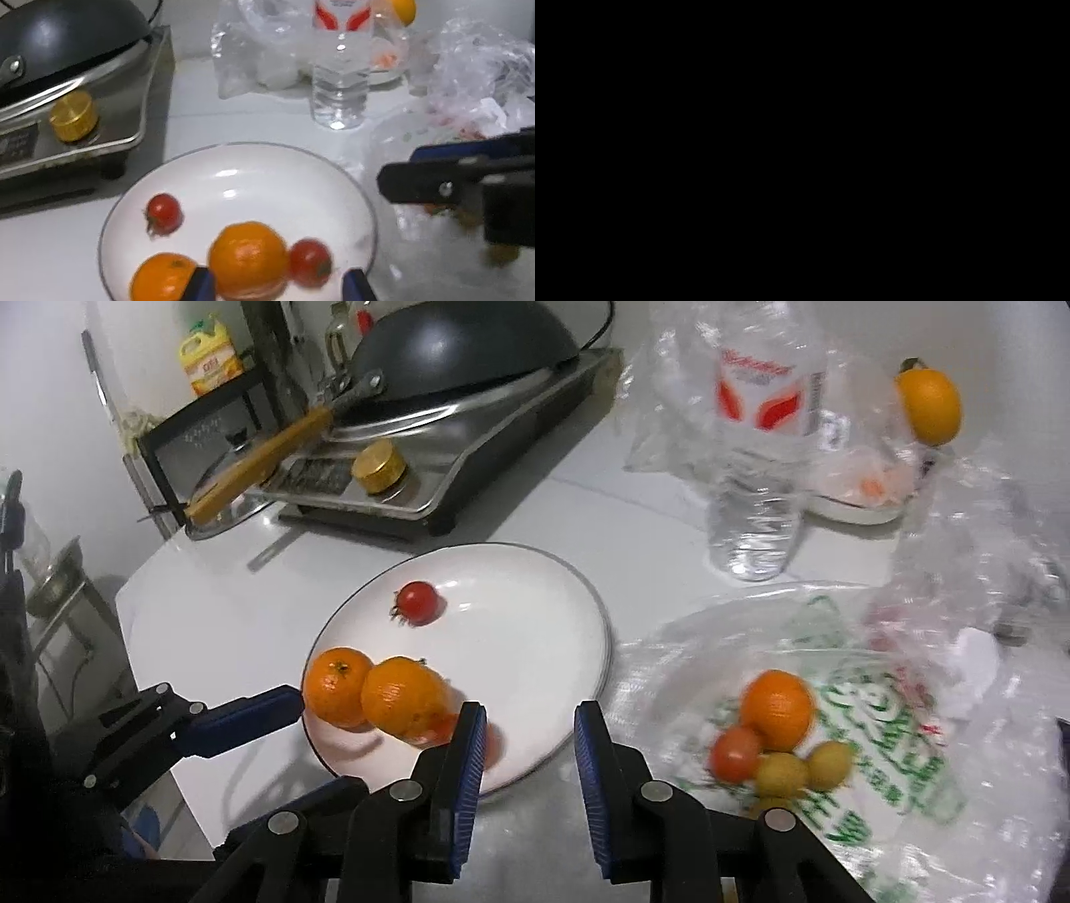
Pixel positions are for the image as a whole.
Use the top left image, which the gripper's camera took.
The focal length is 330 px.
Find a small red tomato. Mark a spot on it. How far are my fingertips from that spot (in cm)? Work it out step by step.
Where the fingertips would meet: pixel (275, 280), depth ≈ 13.1 cm
Small red tomato: pixel (164, 211), depth ≈ 21.8 cm
Forward = object depth − fingertip depth = 21.8 − 13.1 = 8.7 cm
Right of the fingertips ≈ -7.7 cm
Down from the fingertips ≈ -2.3 cm
Distance = √(forward² + right² + down²) = √(8.7² + (-7.7)² + (-2.3)²) = 11.8 cm
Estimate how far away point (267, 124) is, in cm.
37.0
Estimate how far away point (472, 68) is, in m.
0.305
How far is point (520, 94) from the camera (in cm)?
31.8
